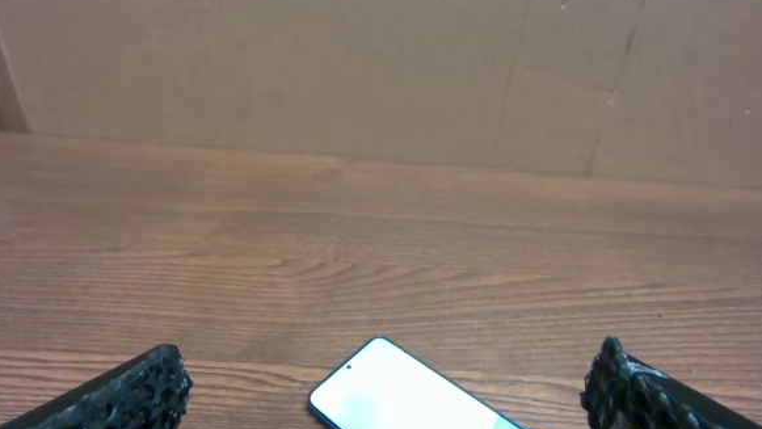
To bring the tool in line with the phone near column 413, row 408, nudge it right.
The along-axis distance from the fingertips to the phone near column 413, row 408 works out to 0.12 meters.
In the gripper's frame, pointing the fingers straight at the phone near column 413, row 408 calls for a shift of 0.01 meters to the right and 0.15 meters down.
